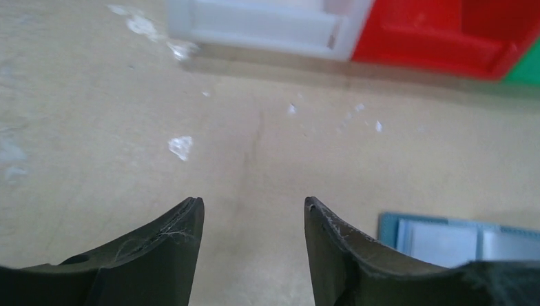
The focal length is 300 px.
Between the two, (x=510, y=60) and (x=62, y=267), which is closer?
(x=62, y=267)

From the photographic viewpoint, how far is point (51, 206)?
19.2 cm

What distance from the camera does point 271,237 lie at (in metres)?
0.21

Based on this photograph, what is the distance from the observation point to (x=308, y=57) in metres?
0.23

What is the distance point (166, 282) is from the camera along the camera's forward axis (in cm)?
9.2

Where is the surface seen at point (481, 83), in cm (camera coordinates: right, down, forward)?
(18.1, -5.9, 25.2)

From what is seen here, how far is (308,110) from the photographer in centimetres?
22.5

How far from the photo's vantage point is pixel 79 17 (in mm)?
202

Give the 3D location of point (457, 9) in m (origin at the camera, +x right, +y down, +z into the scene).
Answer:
(0.157, -0.120, 0.247)

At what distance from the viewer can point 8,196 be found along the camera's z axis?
0.19 meters

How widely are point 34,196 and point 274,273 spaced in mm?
170

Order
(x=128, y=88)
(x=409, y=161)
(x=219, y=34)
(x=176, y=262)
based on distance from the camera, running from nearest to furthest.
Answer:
1. (x=176, y=262)
2. (x=219, y=34)
3. (x=128, y=88)
4. (x=409, y=161)

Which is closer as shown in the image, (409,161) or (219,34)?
(219,34)

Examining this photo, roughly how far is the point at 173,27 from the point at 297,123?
10.6 cm

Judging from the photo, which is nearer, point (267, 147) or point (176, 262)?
point (176, 262)

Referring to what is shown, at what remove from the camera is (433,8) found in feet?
0.80

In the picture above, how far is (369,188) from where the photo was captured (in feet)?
0.75

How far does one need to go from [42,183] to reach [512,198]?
0.36 meters

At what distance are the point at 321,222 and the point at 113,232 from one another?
6.14 inches

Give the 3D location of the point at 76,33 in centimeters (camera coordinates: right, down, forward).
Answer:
(-13.3, -8.2, 20.1)

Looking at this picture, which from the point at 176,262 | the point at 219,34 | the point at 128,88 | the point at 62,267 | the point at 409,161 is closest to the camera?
the point at 62,267

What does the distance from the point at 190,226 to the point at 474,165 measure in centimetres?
24.0

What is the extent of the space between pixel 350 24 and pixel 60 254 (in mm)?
238
